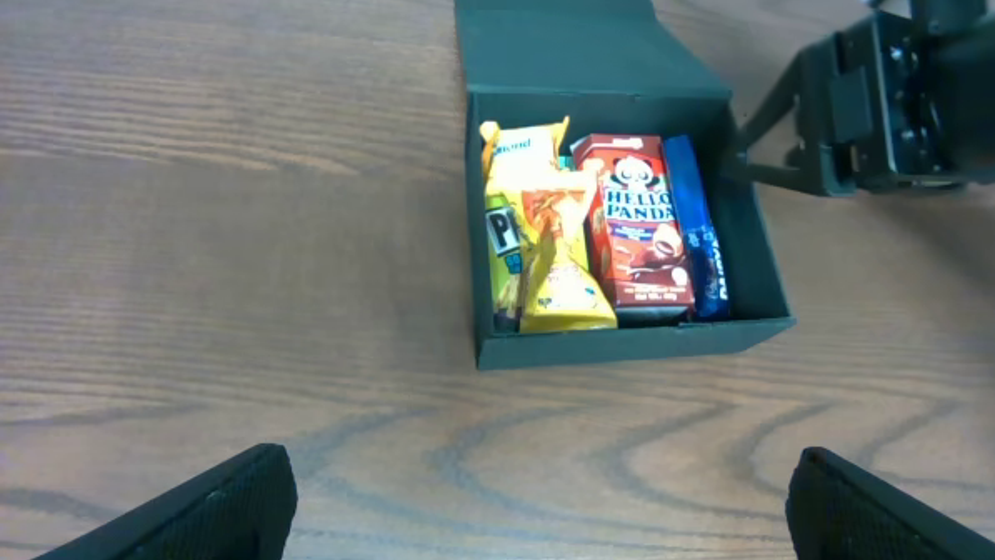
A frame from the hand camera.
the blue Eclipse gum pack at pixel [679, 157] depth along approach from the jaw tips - 14 in
